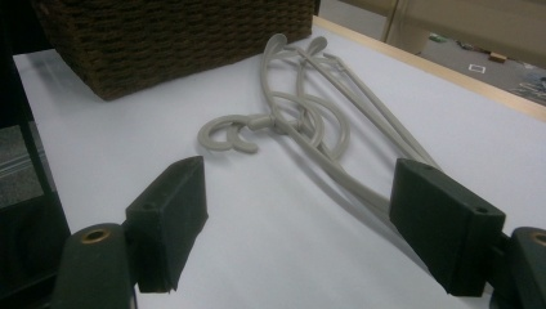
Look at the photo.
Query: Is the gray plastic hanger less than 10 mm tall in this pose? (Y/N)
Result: N
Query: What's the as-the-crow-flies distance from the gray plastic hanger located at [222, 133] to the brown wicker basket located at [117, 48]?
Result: 161 mm
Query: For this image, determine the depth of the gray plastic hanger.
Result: 317 mm
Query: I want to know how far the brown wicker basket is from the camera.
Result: 326 mm
